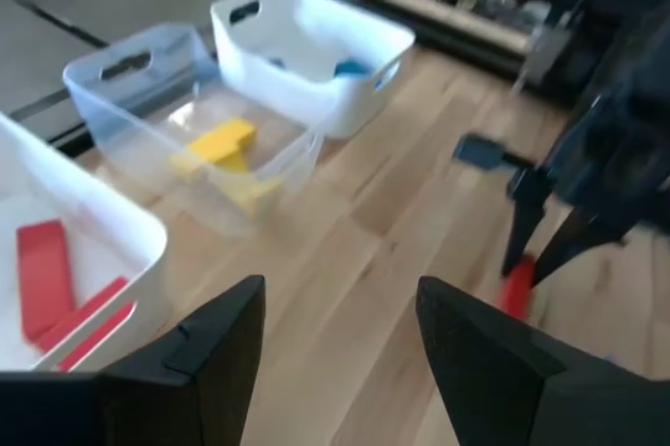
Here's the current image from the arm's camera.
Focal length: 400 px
| the block seen at column 42, row 247 horizontal side vs hand | Left |
| forward reach from the fingertips to the block seen at column 42, row 247 | 16.7 centimeters |
